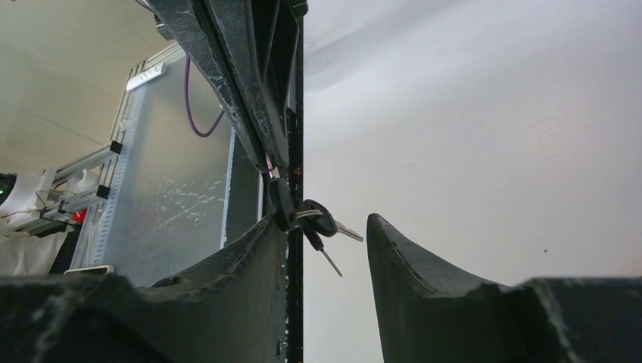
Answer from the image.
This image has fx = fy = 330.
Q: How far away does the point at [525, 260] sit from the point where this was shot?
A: approx. 314 millimeters
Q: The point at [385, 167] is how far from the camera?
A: approx. 430 millimeters
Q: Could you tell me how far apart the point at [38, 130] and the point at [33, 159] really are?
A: approx. 132 millimeters
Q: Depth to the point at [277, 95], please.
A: approx. 157 millimeters
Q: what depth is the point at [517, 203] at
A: approx. 337 millimeters
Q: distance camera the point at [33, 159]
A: approx. 1411 millimeters
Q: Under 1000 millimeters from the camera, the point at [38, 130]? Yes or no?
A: no
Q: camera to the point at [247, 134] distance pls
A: approx. 136 millimeters
